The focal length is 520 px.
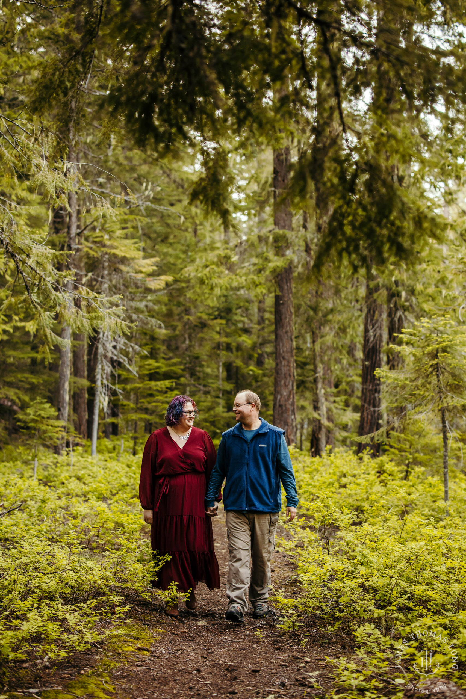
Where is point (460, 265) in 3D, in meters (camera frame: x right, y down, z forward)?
(4.07, -1.51, 9.32)

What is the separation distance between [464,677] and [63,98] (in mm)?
5356

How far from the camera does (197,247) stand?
15.1 m

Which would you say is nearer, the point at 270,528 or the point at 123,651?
the point at 123,651

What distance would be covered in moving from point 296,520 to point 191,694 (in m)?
2.97

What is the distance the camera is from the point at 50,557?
16.0ft

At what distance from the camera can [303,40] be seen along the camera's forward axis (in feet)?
11.2

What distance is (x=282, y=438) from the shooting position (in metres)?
5.23

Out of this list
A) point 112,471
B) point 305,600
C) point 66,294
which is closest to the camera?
point 305,600

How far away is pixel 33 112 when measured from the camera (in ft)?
16.0

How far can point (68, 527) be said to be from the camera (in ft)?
21.0

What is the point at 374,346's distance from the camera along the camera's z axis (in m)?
12.7

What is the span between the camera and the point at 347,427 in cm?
2342

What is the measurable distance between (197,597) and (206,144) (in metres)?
4.76

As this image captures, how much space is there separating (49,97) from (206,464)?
3.80m

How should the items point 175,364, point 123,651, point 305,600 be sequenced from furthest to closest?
point 175,364, point 305,600, point 123,651

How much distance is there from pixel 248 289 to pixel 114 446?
30.9 ft

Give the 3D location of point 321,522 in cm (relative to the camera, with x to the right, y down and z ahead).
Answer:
(106, 206, 620)

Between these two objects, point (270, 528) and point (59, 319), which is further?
point (59, 319)

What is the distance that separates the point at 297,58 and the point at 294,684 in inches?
159

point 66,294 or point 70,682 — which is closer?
point 70,682

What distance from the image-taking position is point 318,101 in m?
3.39

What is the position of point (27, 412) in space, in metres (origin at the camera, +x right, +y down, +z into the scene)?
(-4.20, 1.28, 10.65)
